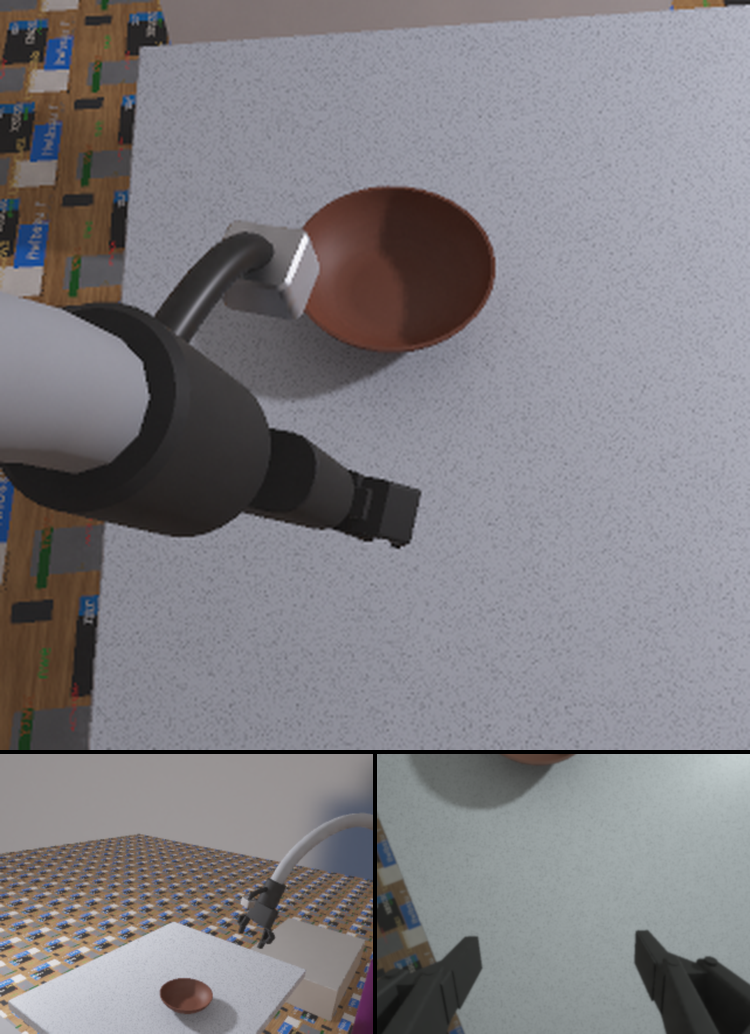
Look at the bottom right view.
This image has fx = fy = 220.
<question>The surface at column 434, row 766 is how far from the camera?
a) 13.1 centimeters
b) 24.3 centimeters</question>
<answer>b) 24.3 centimeters</answer>
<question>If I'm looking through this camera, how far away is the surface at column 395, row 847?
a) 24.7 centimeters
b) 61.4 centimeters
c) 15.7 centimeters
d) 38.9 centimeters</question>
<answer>a) 24.7 centimeters</answer>
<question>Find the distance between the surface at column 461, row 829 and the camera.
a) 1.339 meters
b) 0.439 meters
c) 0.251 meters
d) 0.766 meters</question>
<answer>c) 0.251 meters</answer>
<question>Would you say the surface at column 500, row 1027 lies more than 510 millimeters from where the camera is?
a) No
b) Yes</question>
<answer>a) No</answer>
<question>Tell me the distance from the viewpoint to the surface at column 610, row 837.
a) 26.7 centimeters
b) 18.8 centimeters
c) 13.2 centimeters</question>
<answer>a) 26.7 centimeters</answer>
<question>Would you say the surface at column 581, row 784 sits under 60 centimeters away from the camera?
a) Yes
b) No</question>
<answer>a) Yes</answer>
